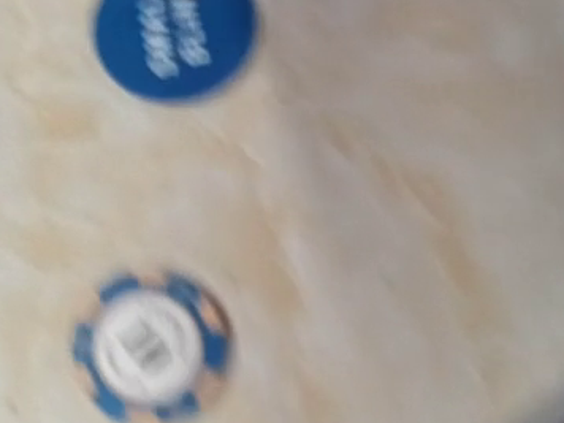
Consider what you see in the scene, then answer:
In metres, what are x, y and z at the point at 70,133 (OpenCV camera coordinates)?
(-0.060, -0.022, 0.226)

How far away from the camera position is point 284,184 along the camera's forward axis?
22.5 centimetres

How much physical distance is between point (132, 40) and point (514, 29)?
116mm

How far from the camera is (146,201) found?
22.2 cm

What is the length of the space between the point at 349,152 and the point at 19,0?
0.110 metres

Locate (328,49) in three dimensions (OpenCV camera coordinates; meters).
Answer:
(0.014, -0.048, 0.237)

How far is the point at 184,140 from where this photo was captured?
0.227 meters

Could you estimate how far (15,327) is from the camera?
212mm

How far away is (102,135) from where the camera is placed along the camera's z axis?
22.6cm

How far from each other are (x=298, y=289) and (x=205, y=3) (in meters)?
0.089

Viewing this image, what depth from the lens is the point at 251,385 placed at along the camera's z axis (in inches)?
8.30

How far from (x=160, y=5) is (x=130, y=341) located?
0.099m

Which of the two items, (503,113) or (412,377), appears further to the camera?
(503,113)

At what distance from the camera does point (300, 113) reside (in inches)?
9.10

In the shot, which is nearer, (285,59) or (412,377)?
(412,377)

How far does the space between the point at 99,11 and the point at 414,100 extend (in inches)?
3.84

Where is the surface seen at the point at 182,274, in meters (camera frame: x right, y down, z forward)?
(-0.027, 0.017, 0.217)

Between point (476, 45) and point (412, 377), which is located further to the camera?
point (476, 45)

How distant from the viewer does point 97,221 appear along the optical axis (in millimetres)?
220

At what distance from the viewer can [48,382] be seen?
208 mm

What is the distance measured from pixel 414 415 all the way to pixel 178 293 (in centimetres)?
7.1
